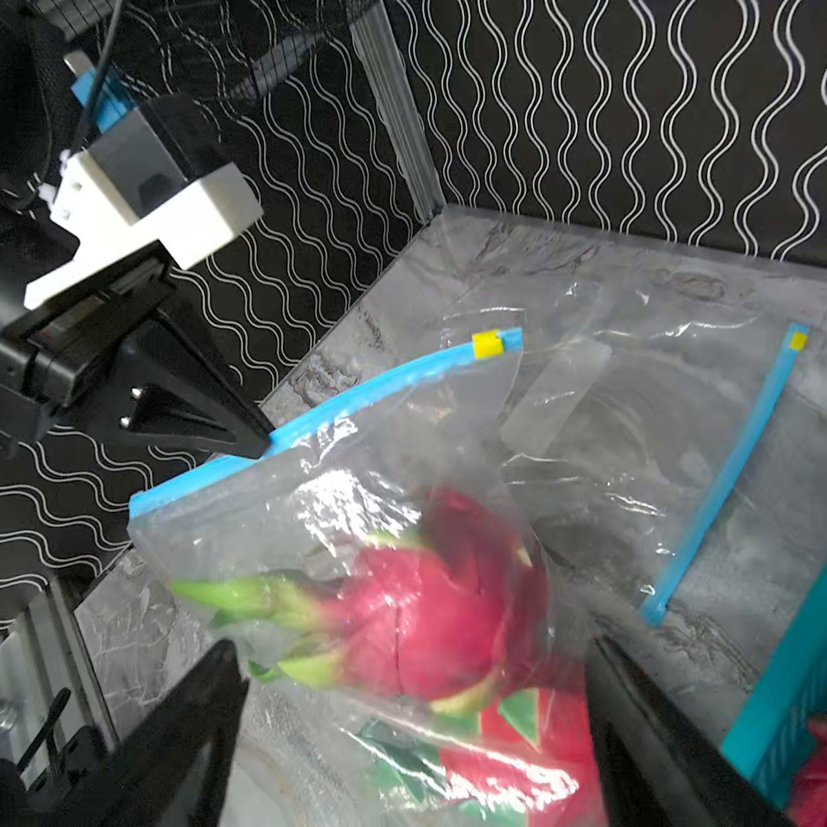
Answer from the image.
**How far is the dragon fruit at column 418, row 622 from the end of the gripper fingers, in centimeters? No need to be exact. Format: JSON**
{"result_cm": 14}

